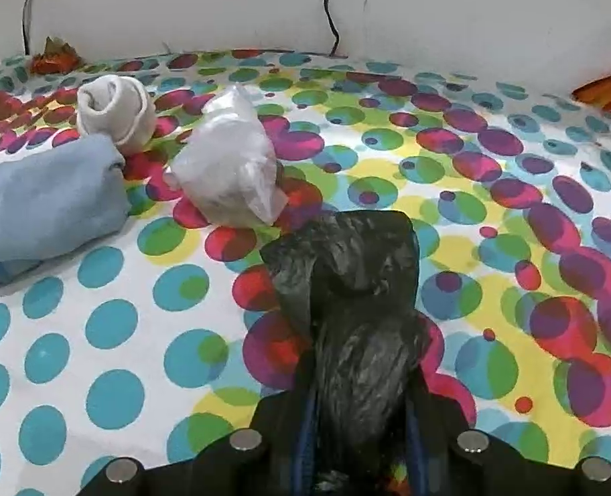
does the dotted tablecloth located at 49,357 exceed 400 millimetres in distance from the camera nope
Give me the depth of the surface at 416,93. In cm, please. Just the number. 27.2
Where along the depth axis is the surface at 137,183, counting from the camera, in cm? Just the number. 21.8
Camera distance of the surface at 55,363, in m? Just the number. 0.144
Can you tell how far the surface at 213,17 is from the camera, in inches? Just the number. 12.7
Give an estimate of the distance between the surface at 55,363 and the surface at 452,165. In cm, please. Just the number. 21.9
